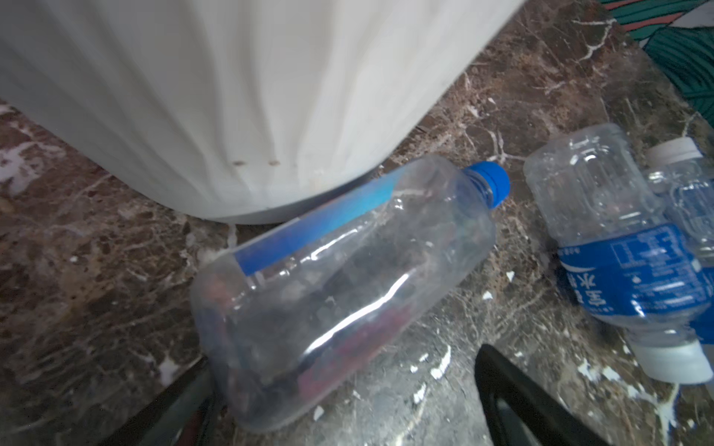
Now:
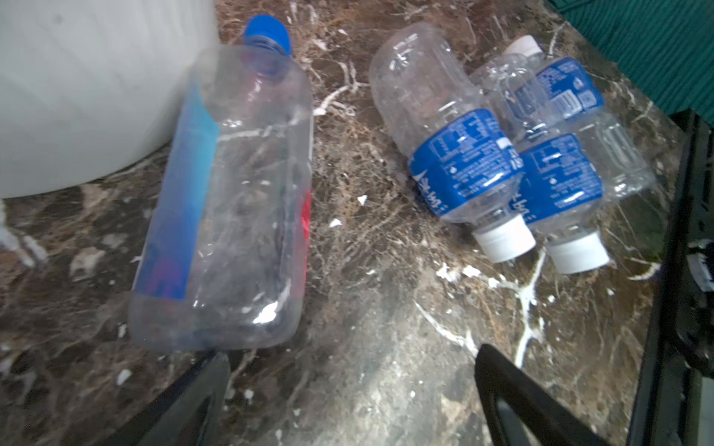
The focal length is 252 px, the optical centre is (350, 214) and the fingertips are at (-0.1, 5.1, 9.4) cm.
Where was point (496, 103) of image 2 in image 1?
[668, 211]
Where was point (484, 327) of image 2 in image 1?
[624, 440]
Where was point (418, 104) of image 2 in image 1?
[599, 204]
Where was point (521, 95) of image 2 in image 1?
[699, 210]
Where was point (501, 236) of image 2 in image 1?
[671, 357]
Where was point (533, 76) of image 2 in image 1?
[710, 191]
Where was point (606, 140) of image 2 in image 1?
out of view
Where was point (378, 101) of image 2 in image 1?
[539, 184]
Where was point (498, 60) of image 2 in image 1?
[668, 165]
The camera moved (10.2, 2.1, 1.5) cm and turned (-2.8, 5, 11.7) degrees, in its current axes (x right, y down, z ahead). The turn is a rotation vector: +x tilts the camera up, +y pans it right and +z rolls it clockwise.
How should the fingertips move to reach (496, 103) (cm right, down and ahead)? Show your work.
Same point in image 1: (668, 211)
Lens distortion: small
With the camera's turn undone = (668, 211) rotated by (2.8, -5, -11.7) degrees = (611, 143)
Disparity in x = 611 − 496 = 115 px
Pixels from centre = 611 − 350 = 261 px
Depth = (focal length × move right − pixels from centre × move ahead) ÷ disparity = (252 × 10.2 − 261 × 1.5) ÷ 115 = (2570.4 − 391.5) ÷ 115 = 2178.9 ÷ 115 = 18.9 cm
Right of the camera ≈ 11.0 cm
Down from the camera ≈ -7.8 cm
From the fingertips = (right, down, depth) − fingertips = (11.0, -7.8, 18.9) − (-0.1, 5.1, 9.4) = (11.1, -12.9, 9.5) cm
Between the fingers? no
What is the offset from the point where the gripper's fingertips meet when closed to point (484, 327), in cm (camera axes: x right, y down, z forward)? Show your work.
Same point in image 1: (624, 440)
Lens distortion: small
With the camera's turn undone = (624, 440) rotated by (2.8, -5, -11.7) degrees = (605, 351)
Disparity in x = 605 − 484 = 121 px
Pixels from centre = 605 − 350 = 255 px
Depth = (focal length × move right − pixels from centre × move ahead) ÷ disparity = (252 × 10.2 − 255 × 1.5) ÷ 121 = (2570.4 − 382.5) ÷ 121 = 2187.9 ÷ 121 = 18.1 cm
Right of the camera ≈ 9.7 cm
Down from the camera ≈ 7.7 cm
From the fingertips = (right, down, depth) − fingertips = (9.7, 7.7, 18.1) − (-0.1, 5.1, 9.4) = (9.8, 2.6, 8.7) cm
Between the fingers? no
